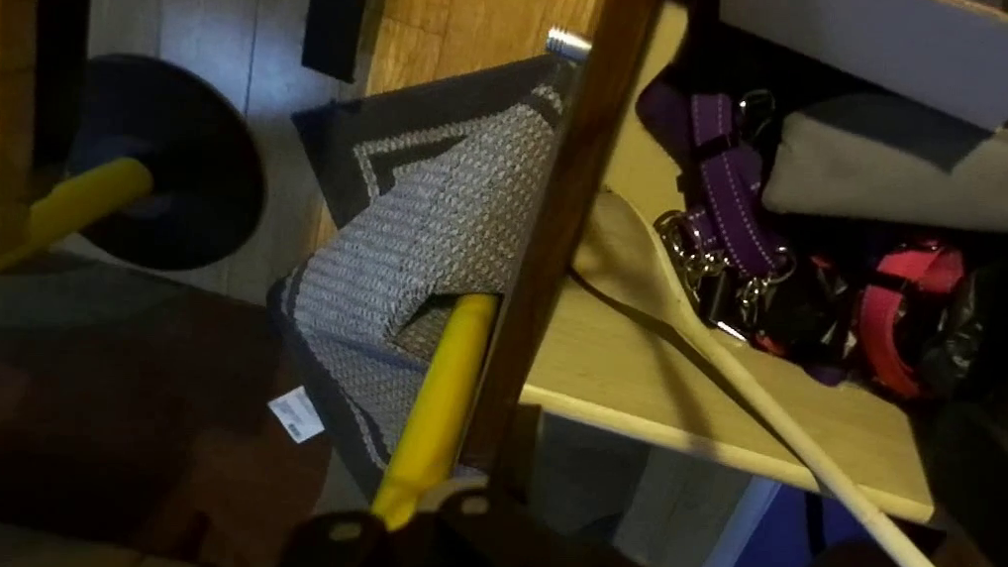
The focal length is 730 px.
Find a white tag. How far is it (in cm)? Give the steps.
Position in the image: (297, 416)
Edge pixels: (284, 394), (308, 440)
Apparent size = √((308 - 284)² + (440 - 394)²) = 52 px
Actual size ≈ 10.3 cm
Distance = focal length × actual size / apparent size = 730 × 10.3 / 52 = 144.6 cm
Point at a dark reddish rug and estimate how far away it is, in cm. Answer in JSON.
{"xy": [135, 378], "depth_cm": 139.5}
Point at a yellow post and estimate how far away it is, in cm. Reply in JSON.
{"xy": [90, 199], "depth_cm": 102.8}
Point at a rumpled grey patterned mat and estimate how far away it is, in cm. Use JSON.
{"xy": [440, 199], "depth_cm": 108.3}
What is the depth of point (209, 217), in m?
1.24
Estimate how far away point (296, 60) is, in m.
1.15
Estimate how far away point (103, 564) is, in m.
1.37
